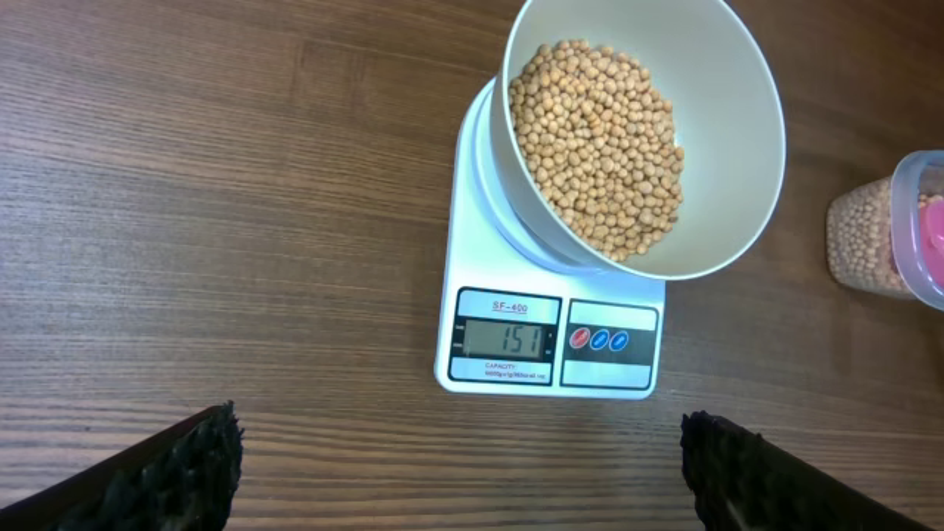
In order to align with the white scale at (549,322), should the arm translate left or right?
Right.
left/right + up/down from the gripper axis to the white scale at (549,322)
Right 4.6 cm, then down 8.9 cm.
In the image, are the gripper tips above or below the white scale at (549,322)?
Below.
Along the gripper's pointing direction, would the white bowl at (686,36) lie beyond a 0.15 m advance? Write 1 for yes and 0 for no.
1
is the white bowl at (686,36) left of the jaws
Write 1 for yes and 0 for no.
0
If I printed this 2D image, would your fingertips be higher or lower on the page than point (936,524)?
Higher.
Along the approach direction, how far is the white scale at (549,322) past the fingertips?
18.0 cm.
